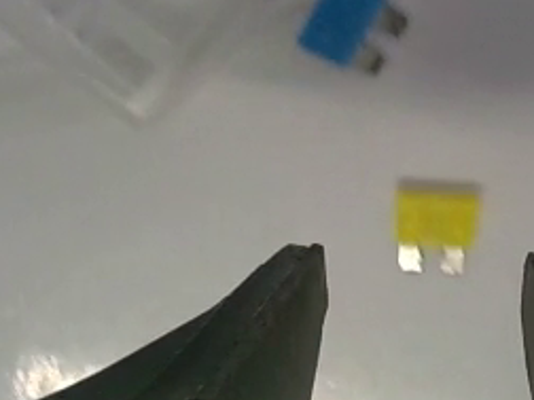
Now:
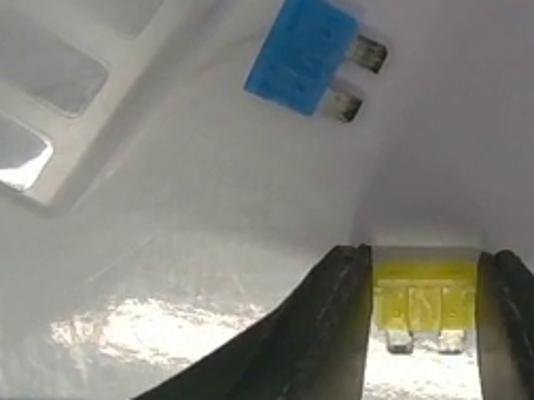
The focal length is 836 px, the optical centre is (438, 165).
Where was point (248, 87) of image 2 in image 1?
[300, 42]
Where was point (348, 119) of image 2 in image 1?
[374, 72]
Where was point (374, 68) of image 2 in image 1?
[395, 33]
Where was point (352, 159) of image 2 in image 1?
[373, 100]
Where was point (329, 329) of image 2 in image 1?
on the gripper
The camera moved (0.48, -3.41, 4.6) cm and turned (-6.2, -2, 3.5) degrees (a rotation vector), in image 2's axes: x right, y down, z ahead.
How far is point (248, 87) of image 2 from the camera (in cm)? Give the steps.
Same point in image 1: (300, 42)
Lens distortion: small
Corrected for the turn = (300, 42) rotated by (6.2, 2, -3.5) degrees = (317, -43)
Parallax in y = -43 − 87 = -130 px
Pixels from centre = -43 − 165 = -208 px
Depth = (focal length × move down − pixels from centre × move ahead) / parallax = (836 × (-3.41) − (-208) × 4.6) / (-130) = (-2850.76 − (-956.8)) / (-130) = -1893.96 / (-130) = 14.6 cm
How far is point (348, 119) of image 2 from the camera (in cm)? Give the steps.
Same point in image 1: (374, 72)
Lens distortion: small
Corrected for the turn = (374, 72) rotated by (6.2, 2, -3.5) degrees = (394, -17)
Parallax in y = -17 − 119 = -136 px
Pixels from centre = -17 − 165 = -182 px
Depth = (focal length × move down − pixels from centre × move ahead) / parallax = (836 × (-3.41) − (-182) × 4.6) / (-136) = (-2850.76 − (-837.2)) / (-136) = -2013.56 / (-136) = 14.8 cm
